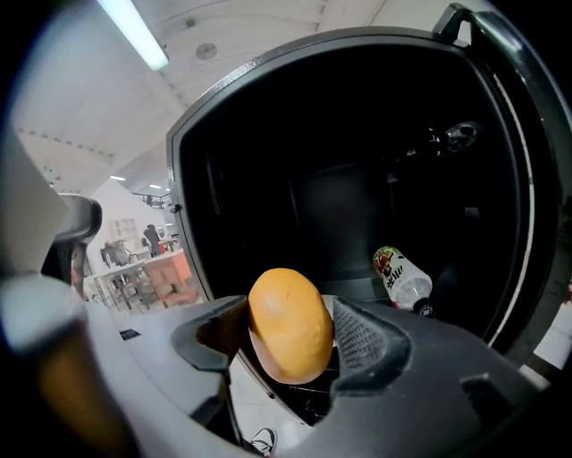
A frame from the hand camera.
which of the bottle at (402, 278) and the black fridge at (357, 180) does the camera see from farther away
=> The black fridge.
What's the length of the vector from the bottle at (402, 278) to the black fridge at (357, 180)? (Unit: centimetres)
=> 25.5 centimetres.
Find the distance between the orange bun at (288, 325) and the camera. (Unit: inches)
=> 3.4 inches.
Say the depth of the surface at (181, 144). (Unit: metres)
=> 0.125 metres.
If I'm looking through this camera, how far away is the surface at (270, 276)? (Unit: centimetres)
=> 10.4 centimetres.
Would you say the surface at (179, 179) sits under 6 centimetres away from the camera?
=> No.
